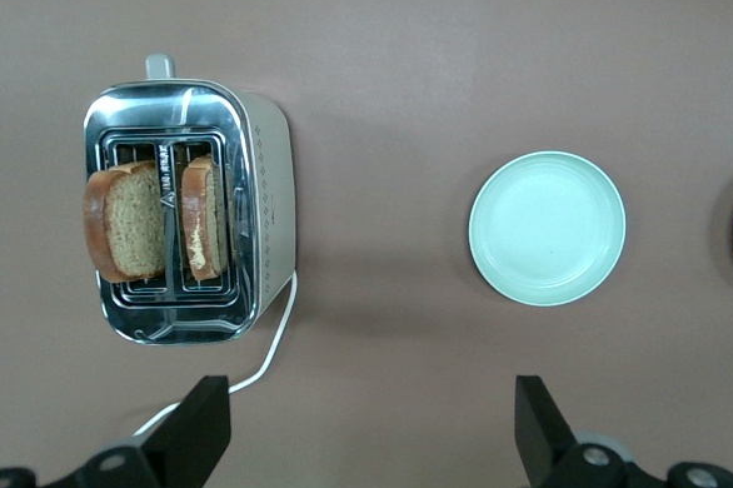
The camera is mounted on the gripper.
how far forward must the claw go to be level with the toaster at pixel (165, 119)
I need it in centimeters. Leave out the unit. 27.8
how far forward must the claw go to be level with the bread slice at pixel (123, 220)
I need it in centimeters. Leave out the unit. 25.8
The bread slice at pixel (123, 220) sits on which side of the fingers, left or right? left
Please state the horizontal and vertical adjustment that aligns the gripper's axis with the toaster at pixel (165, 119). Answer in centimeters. left by 20.4, up by 11.1
